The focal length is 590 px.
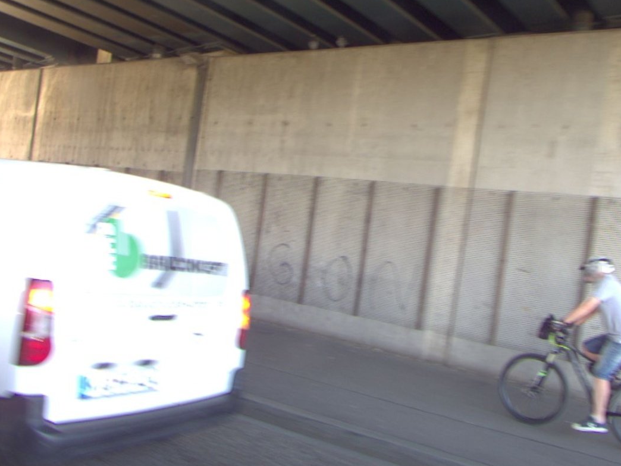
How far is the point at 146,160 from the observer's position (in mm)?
12013

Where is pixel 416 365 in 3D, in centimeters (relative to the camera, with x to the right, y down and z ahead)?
(146, 176, 797)

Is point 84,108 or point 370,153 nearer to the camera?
point 370,153

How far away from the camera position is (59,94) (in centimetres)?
1392

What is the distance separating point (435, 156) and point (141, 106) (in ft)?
21.7

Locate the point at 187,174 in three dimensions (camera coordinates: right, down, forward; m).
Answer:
(-2.33, -1.06, 11.27)

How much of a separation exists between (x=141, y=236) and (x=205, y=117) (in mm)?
8172

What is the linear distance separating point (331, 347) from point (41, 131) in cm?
958

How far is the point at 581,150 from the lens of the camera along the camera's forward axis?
7372mm

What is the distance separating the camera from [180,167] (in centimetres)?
1143

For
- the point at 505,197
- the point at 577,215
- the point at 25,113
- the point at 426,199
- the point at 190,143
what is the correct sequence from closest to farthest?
the point at 577,215
the point at 505,197
the point at 426,199
the point at 190,143
the point at 25,113

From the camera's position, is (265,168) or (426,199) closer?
(426,199)

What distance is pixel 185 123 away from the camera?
11.4 m

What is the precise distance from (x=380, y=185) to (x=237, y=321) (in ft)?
17.3

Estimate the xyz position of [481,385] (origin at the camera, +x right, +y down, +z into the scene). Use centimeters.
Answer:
(215, 184, 720)

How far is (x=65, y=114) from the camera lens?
44.9 ft

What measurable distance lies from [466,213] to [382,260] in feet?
4.67

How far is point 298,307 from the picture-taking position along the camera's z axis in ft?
31.4

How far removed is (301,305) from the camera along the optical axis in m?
9.53

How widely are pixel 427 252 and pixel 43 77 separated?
10771mm

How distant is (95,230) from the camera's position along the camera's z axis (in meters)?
3.15

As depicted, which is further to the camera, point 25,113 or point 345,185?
point 25,113

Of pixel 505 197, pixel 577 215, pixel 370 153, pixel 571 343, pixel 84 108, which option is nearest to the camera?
pixel 571 343
